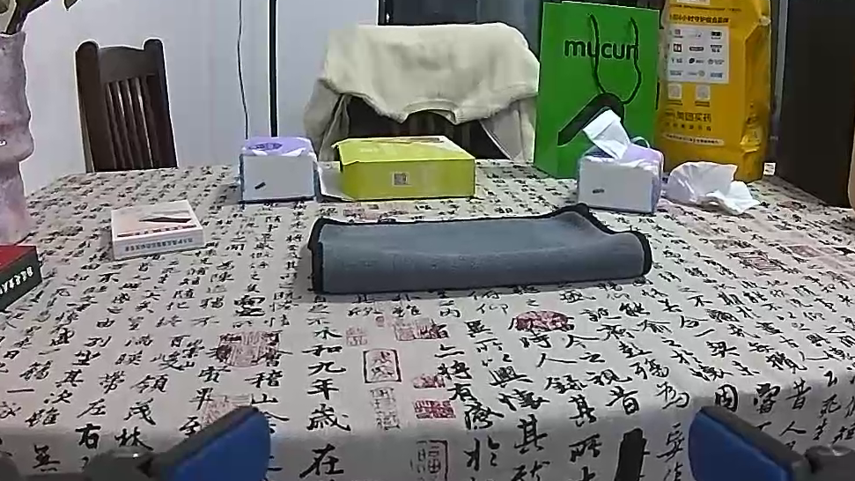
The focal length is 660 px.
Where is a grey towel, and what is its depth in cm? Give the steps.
Pixel: (481, 254)
Edges: (311, 260), (648, 242)
Apparent size = sqrt((648 - 311)**2 + (260 - 242)**2) = 337 px
True size ~ 29.4 cm
Distance from the camera = focal length * true size / apparent size = 660 * 29.4 / 337 = 57.6 cm
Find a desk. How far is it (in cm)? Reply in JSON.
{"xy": [661, 368], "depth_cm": 42.1}
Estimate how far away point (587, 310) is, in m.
0.514
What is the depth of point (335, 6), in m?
2.139
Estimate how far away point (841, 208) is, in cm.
85.8
